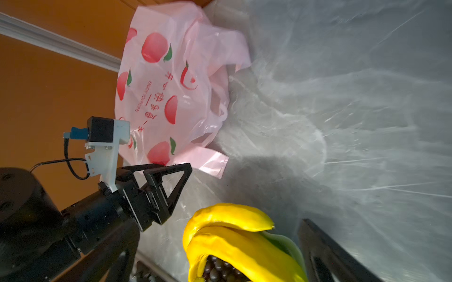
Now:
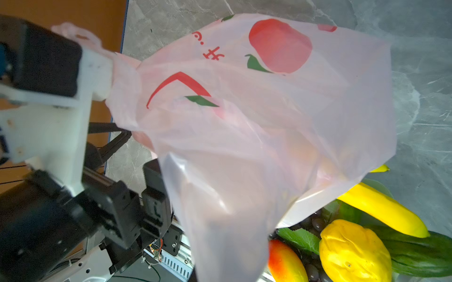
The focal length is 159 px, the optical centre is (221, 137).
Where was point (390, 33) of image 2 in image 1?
[283, 82]
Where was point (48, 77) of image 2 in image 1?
moved
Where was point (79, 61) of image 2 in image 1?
moved
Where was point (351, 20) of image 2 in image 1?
[252, 79]
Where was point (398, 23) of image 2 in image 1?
[287, 73]
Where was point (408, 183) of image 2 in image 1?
[339, 229]
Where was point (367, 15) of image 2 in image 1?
[263, 72]
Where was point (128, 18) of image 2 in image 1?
hidden
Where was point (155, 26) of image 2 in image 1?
hidden
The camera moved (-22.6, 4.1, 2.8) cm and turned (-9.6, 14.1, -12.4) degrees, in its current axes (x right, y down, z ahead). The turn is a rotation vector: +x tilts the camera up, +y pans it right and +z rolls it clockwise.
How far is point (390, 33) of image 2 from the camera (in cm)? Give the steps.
Match in image 1: (283, 82)
Lens distortion: small, but non-square pixels can throw off triangulation
Estimated depth ≈ 27.2 cm
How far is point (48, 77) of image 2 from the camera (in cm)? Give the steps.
Match in image 1: it moved, so can't triangulate
Estimated depth ≈ 8.4 cm
